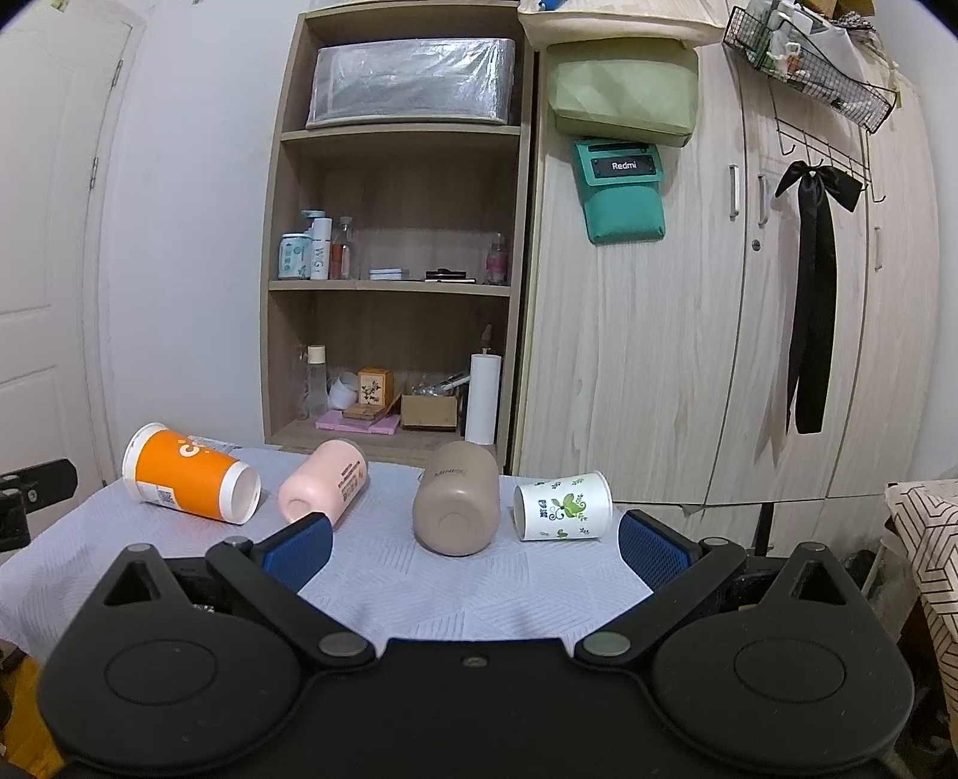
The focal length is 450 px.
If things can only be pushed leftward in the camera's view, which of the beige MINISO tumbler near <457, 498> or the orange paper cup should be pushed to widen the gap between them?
the orange paper cup
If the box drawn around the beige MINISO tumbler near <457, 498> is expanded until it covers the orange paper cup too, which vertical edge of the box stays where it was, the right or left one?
right
